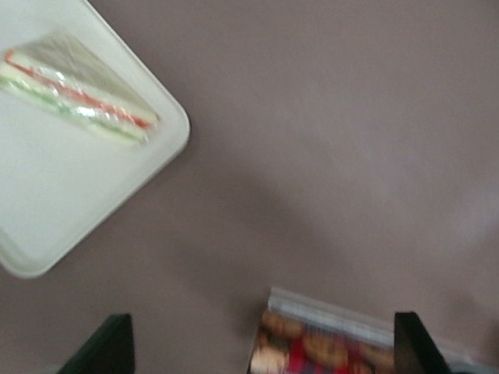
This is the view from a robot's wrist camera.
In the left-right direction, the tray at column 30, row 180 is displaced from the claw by 11.4 inches left.
